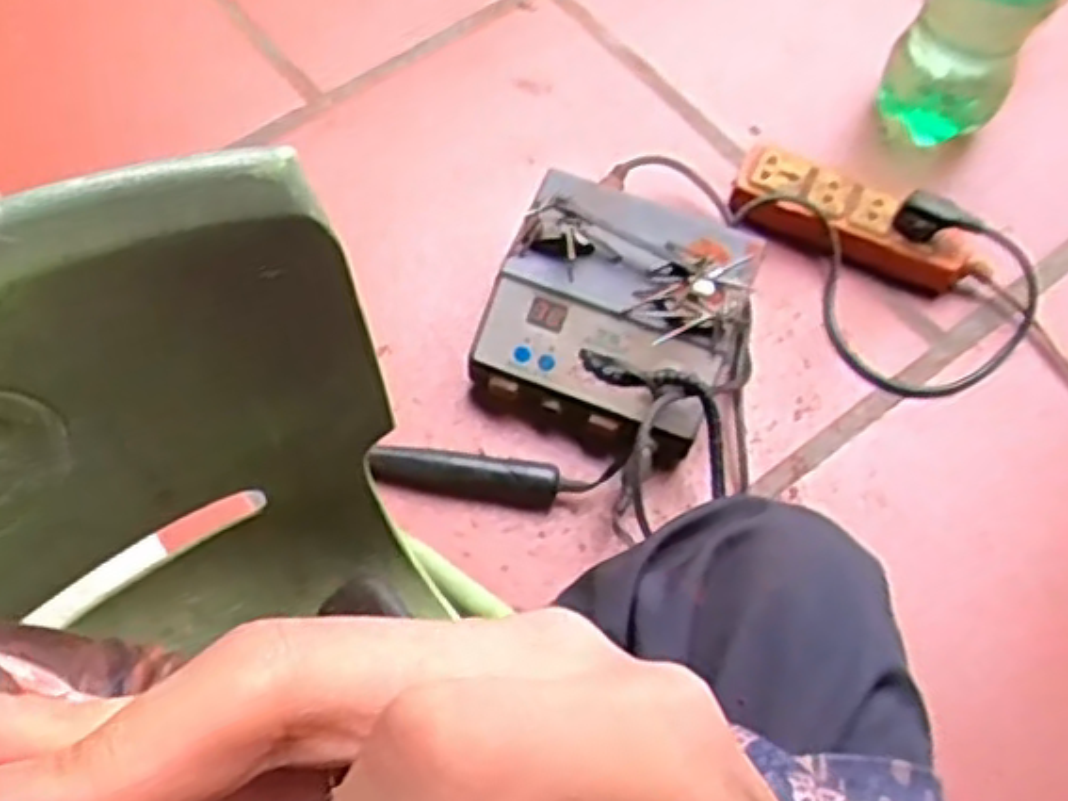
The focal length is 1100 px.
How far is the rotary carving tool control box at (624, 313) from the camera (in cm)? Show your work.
Edges: (499, 270), (744, 365)
Physical span ≈ 19.5 cm
Apparent span = √((744 − 499)² + (365 − 270)²) = 263 px
Depth = focal length × physical span / apparent span = 1100 × 19.5 / 263 = 81.6 cm
